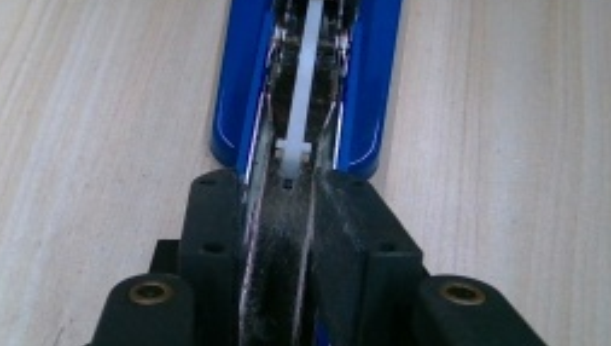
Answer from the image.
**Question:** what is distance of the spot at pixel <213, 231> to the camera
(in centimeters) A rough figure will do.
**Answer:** Looks like 8 cm.

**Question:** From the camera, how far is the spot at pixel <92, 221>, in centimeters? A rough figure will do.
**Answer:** Around 14 cm.

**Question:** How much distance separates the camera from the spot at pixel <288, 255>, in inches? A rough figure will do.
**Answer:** I'd estimate 4 in.

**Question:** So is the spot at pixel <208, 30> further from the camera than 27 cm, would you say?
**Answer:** no

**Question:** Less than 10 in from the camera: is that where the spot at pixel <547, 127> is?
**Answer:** yes

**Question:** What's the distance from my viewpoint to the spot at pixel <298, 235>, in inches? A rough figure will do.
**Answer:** About 4 in from the camera.

